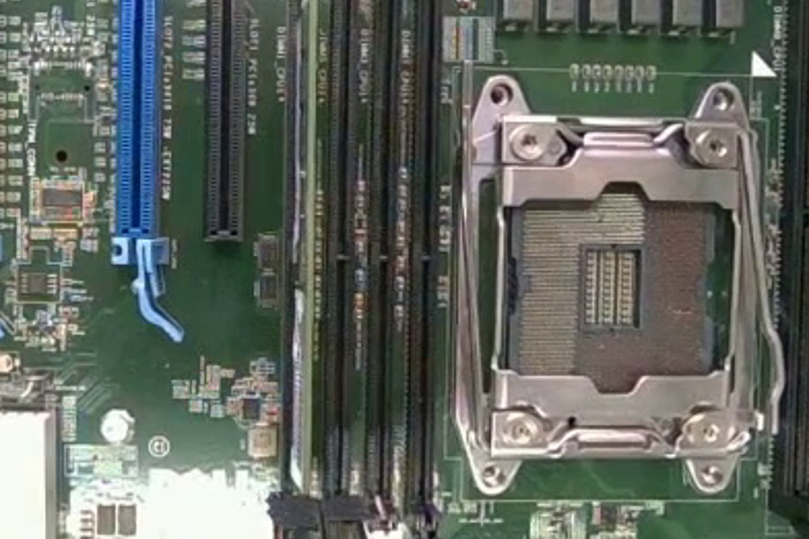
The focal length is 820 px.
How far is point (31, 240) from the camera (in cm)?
19.9
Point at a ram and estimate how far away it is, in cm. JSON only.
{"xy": [306, 176], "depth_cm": 19.1}
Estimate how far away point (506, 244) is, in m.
0.199
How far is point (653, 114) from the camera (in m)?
0.203
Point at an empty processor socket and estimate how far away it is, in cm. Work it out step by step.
Location: (616, 281)
Edge pixels: (608, 118), (608, 457)
Apparent span = 457 − 118 = 339 px
Actual span ≈ 8.4 cm
Distance from the camera = focal length × actual span / apparent span = 820 × 8.4 / 339 = 20.3 cm
